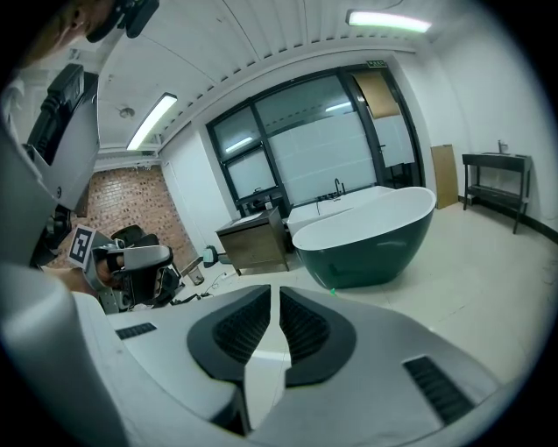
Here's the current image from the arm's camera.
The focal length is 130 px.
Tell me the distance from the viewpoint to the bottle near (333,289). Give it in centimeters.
~86.0 centimeters.
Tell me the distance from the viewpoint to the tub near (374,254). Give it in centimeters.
~77.5 centimeters.
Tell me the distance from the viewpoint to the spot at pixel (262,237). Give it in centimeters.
~146.1 centimeters.
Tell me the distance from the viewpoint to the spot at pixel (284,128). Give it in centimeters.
~183.7 centimeters.
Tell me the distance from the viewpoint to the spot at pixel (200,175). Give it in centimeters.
~203.9 centimeters.
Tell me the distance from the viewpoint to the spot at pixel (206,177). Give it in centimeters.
~202.4 centimeters.
